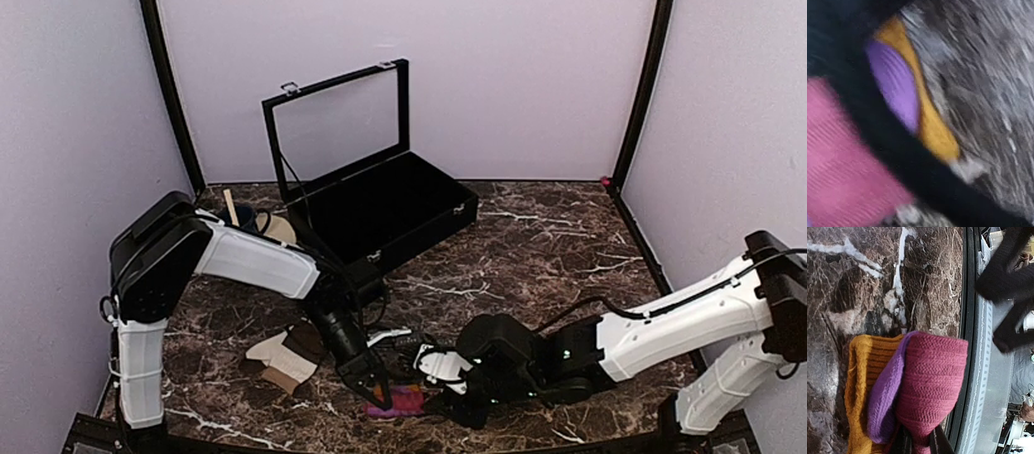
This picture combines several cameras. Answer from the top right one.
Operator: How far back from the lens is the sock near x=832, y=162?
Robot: Around 10.5 centimeters
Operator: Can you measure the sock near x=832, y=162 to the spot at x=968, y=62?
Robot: Around 8.0 centimeters
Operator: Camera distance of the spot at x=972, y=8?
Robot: Around 16.5 centimeters
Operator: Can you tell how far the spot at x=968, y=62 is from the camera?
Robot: Around 16.0 centimeters
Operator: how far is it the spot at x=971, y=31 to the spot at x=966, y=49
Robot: Around 0.9 centimeters
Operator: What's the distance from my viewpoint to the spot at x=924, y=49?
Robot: Around 15.7 centimeters
